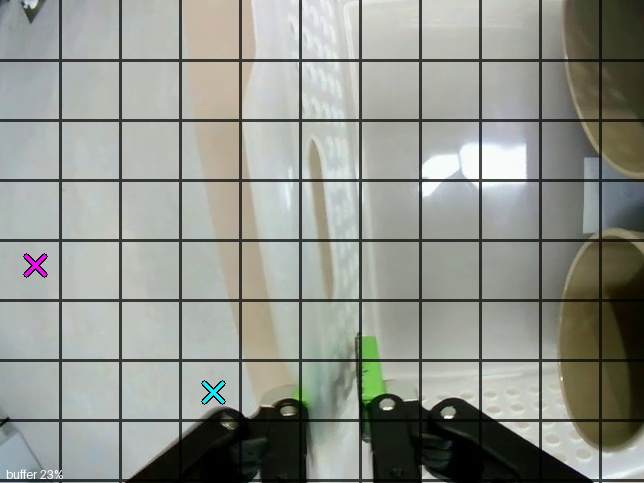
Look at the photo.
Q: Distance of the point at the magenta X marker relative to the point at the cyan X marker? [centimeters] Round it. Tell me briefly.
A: Looks like 99 cm.
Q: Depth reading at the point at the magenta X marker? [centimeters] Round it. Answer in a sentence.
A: It's roughly 139 cm from the lens.
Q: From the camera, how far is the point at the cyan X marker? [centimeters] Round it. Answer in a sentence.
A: It's roughly 127 cm from the lens.
